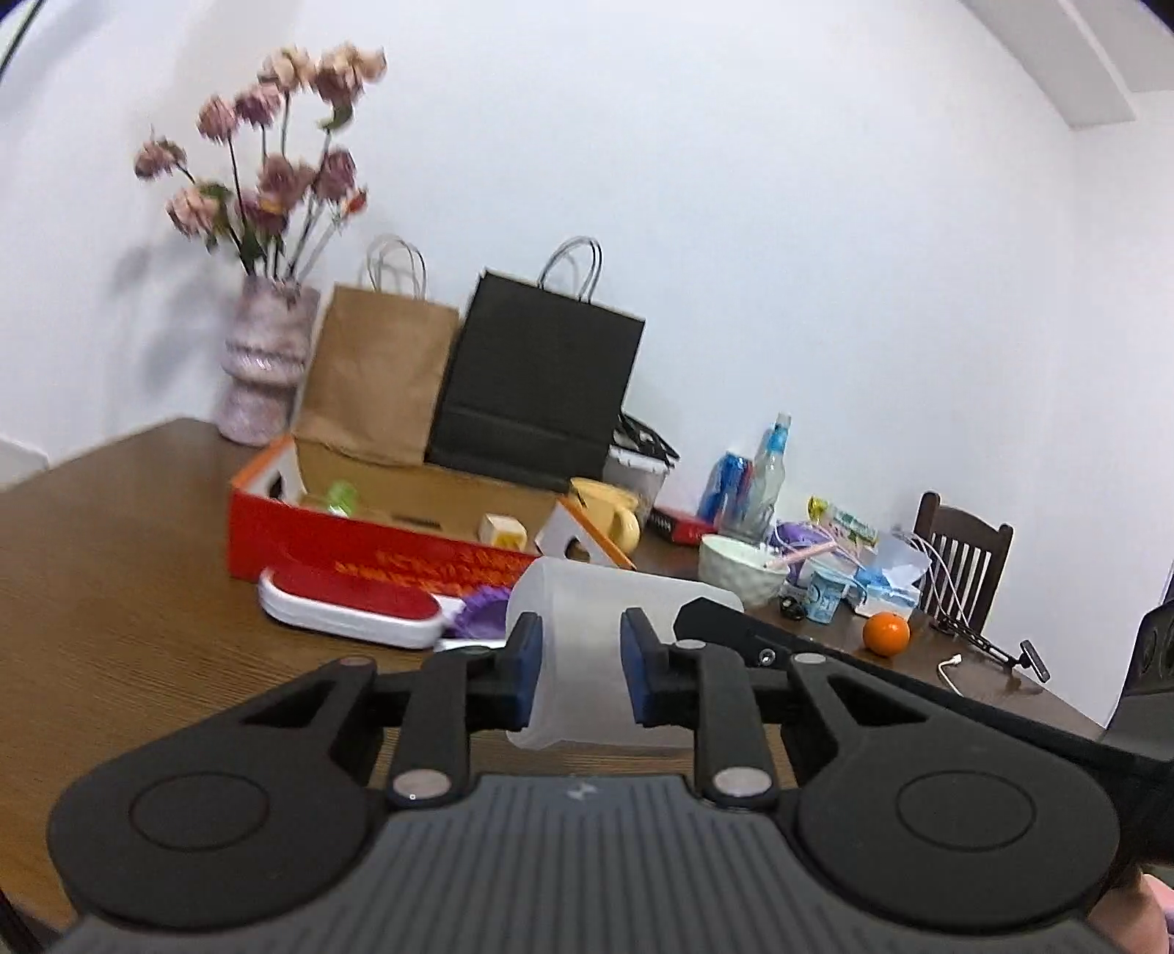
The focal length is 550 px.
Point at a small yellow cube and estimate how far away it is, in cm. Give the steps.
Pixel: (501, 529)
Edges: (478, 527), (528, 536)
Span in pixels = sqrt((528 - 478)**2 + (536 - 527)**2) = 51 px
Real span ~ 5.9 cm
Distance = focal length * real span / span in pixels = 550 * 5.9 / 51 = 63.6 cm
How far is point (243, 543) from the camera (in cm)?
34.6
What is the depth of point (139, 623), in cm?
25.4
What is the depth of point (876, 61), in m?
0.858
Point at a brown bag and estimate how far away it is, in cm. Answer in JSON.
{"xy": [378, 374], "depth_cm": 75.6}
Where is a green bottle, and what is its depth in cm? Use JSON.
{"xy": [340, 495], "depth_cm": 53.9}
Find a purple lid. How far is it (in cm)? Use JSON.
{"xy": [481, 613], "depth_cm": 37.0}
